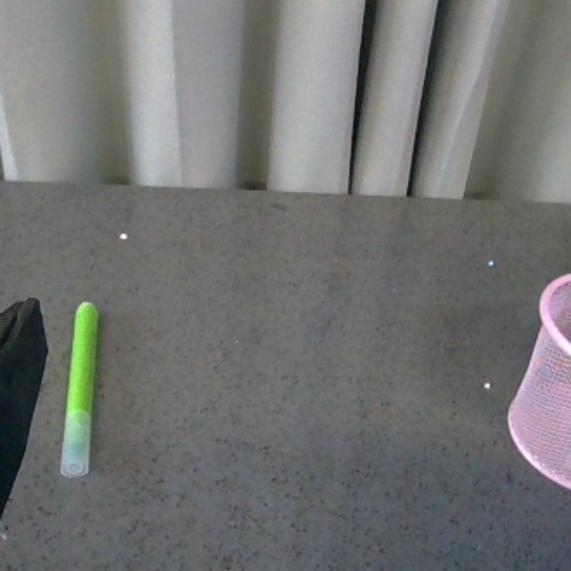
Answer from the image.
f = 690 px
the lime-green marker located at x=83, y=357 offset from the fingertips along pointing direction (centimeters):
25.7
shift to point the fingers at the lime-green marker located at x=83, y=357 (centimeters; count right and up as positive):
-12.0, -25.3
